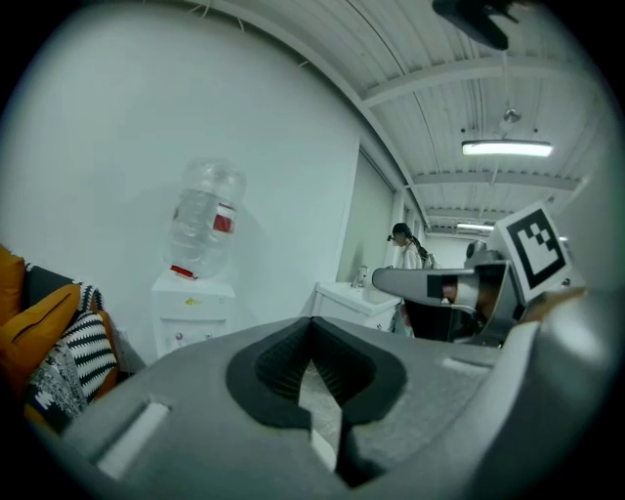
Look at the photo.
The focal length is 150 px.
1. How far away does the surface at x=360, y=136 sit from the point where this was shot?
About 156 cm
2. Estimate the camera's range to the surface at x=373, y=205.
About 213 cm
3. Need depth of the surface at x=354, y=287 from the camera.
About 146 cm
